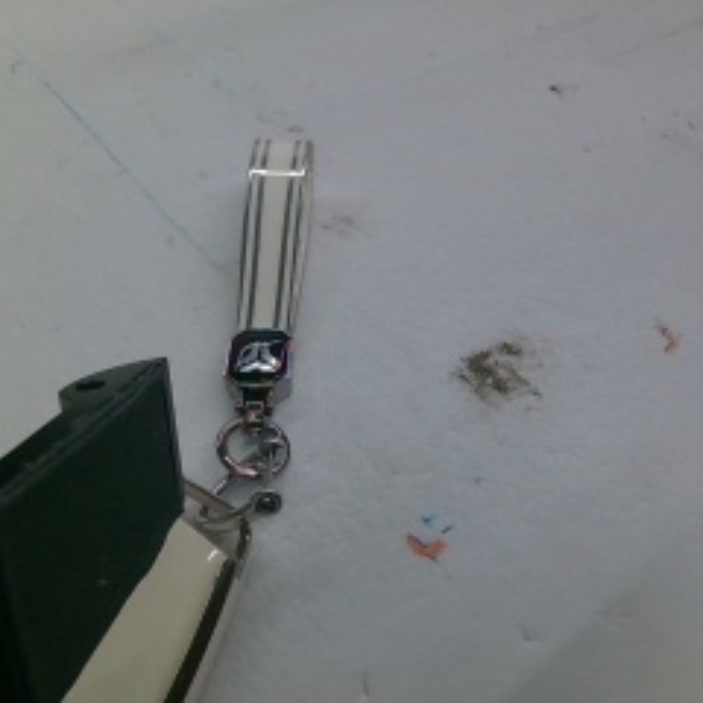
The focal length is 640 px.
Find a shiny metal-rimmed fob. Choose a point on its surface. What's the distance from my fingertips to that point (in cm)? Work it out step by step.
Where the fingertips would meet: at (470, 393), depth ~ 11.4 cm
Shiny metal-rimmed fob: at (253, 446), depth ~ 15.3 cm
Ahead = object depth - fingertip depth = 15.3 - 11.4 = 3.9 cm
Right of the fingertips ~ -4.9 cm
Down from the fingertips ~ 1.5 cm
Straight-line distance = sqrt(ahead**2 + right**2 + down**2) = sqrt(3.9**2 + (-4.9)**2 + 1.5**2) = 6.4 cm
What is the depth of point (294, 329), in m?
0.180
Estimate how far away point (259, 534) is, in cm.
14.3
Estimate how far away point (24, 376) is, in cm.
16.3
